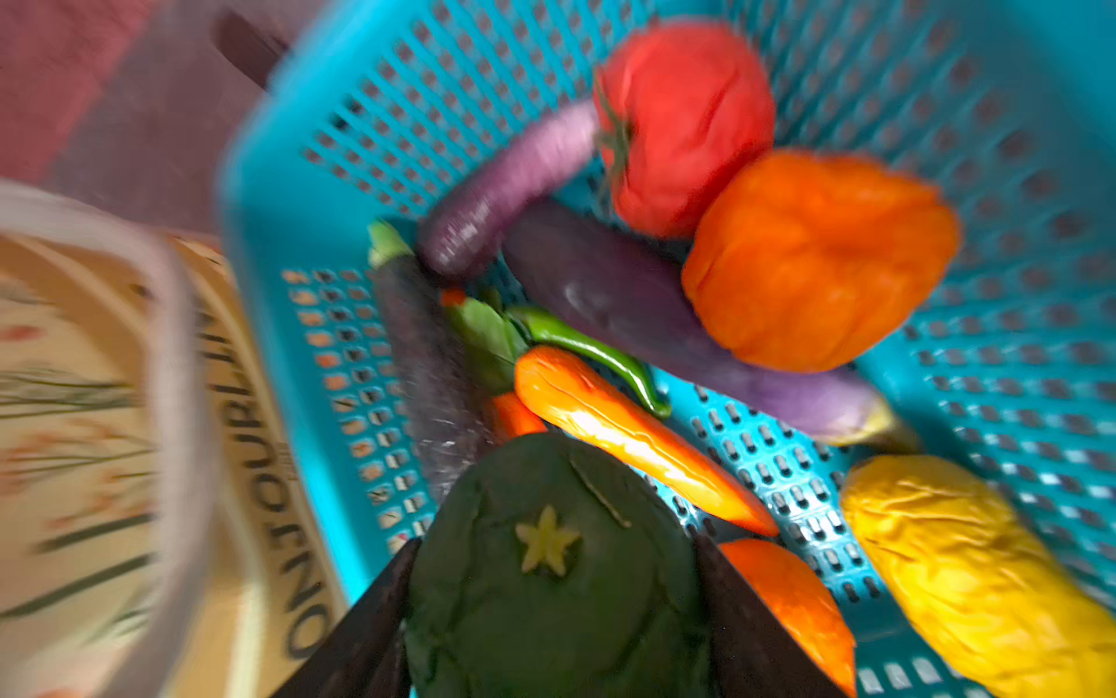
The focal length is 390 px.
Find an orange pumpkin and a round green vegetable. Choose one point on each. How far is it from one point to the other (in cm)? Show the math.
Orange pumpkin: pixel (827, 243), depth ~ 11.2 cm
Round green vegetable: pixel (594, 623), depth ~ 6.6 cm
Gap in the image plane ~ 10.0 cm
Depth gap = 11.2 - 6.6 = 4.6 cm
Straight-line distance = sqrt(gap in the image plane**2 + depth gap**2) = sqrt(10.0**2 + 4.6**2) = 11.0 cm
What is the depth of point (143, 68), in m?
0.380
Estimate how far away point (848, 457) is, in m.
0.180
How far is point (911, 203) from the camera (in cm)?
11.4
